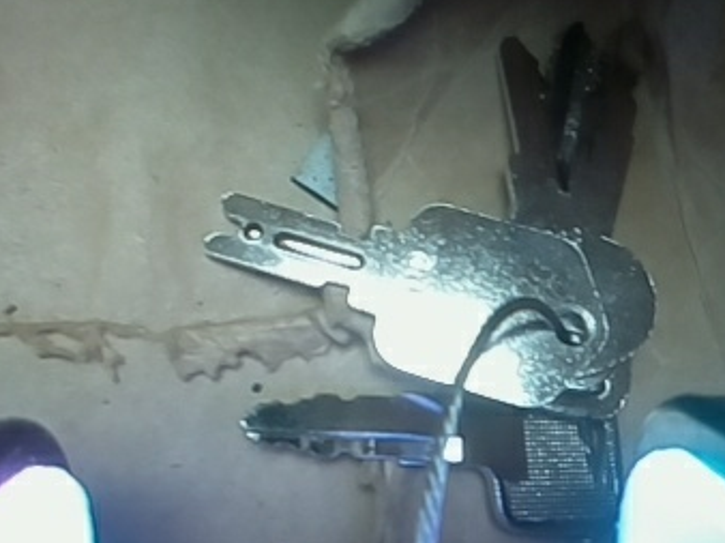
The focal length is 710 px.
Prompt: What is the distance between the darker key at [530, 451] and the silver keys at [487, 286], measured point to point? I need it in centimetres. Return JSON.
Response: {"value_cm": 2.2}

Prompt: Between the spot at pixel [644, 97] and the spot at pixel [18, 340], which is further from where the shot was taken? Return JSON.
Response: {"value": "spot at pixel [644, 97]"}

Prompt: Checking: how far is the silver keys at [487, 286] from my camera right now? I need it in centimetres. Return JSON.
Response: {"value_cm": 9.6}

